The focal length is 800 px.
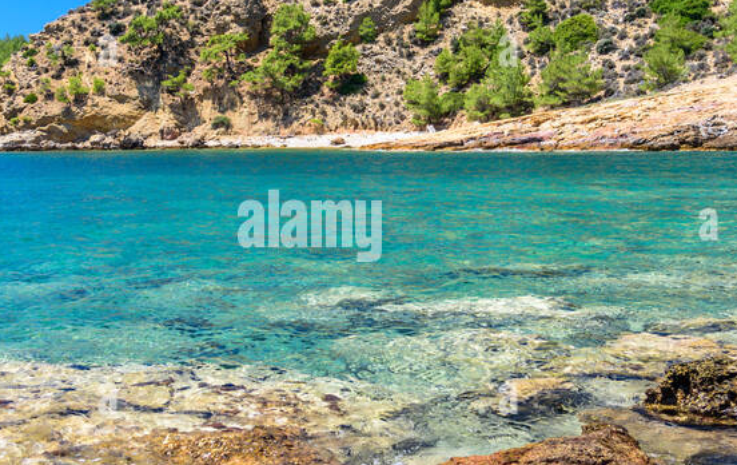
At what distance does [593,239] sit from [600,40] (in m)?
58.7

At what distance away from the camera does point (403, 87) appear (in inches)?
3094

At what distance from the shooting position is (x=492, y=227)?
67.2ft

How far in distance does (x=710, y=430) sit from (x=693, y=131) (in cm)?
4806

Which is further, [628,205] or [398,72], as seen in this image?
[398,72]

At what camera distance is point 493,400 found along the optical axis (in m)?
7.18

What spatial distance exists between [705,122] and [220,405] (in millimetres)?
49393

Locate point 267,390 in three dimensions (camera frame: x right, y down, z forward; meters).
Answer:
(-0.96, 1.50, 7.39)

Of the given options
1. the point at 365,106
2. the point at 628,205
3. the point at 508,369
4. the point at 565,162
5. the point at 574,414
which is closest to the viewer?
the point at 574,414

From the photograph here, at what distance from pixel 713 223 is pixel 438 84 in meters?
57.8

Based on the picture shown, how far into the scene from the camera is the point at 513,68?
69042mm

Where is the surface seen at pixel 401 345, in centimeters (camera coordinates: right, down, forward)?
(36, 129, 905)

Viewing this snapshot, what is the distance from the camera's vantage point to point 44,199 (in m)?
32.1

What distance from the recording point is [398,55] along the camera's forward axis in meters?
81.2

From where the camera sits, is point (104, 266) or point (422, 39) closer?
point (104, 266)

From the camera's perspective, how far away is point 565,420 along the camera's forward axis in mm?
6673

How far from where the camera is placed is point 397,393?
7.35 metres

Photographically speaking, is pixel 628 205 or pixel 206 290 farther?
pixel 628 205

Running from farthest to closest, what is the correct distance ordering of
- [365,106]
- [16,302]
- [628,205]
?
[365,106]
[628,205]
[16,302]

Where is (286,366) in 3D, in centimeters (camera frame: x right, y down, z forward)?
(-87, 141, 824)

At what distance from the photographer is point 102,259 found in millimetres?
16280

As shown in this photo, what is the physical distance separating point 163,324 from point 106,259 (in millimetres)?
6599

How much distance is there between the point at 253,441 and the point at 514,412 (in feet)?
7.57
